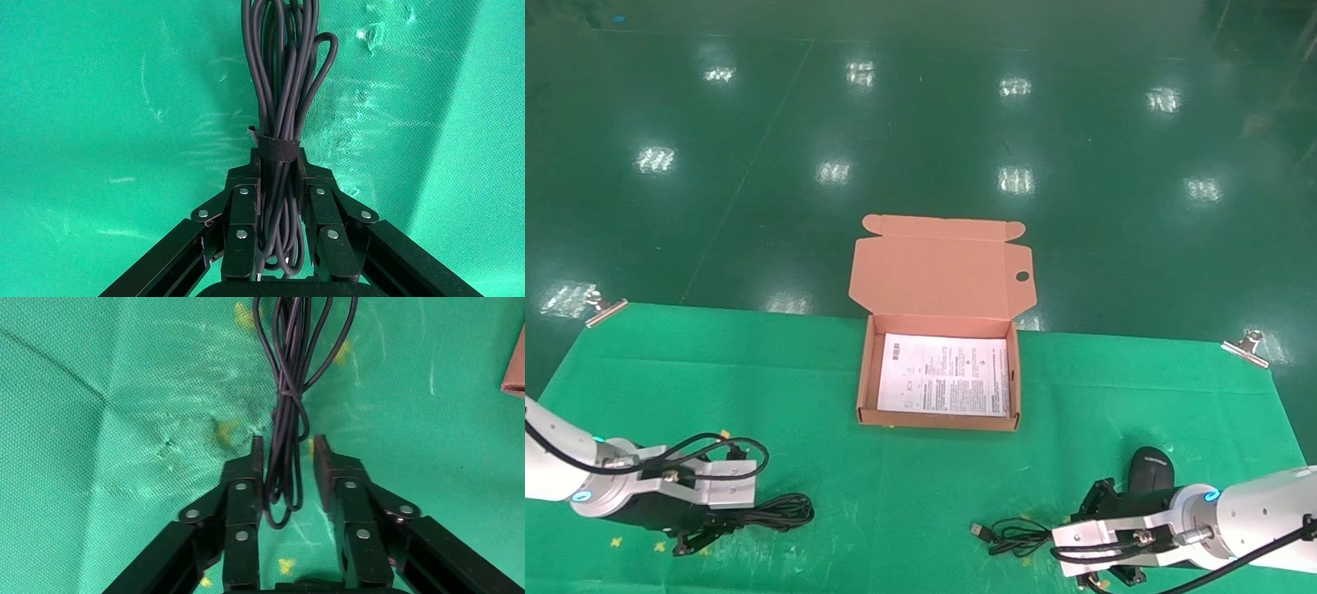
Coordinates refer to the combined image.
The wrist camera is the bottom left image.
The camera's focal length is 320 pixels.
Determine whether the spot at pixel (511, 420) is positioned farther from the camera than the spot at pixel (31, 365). yep
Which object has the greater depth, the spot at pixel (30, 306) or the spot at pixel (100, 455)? the spot at pixel (100, 455)
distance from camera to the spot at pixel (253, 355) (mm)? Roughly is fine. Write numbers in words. one hundred fifty-six millimetres
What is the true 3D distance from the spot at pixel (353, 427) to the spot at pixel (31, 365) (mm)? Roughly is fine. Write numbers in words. one hundred sixty millimetres
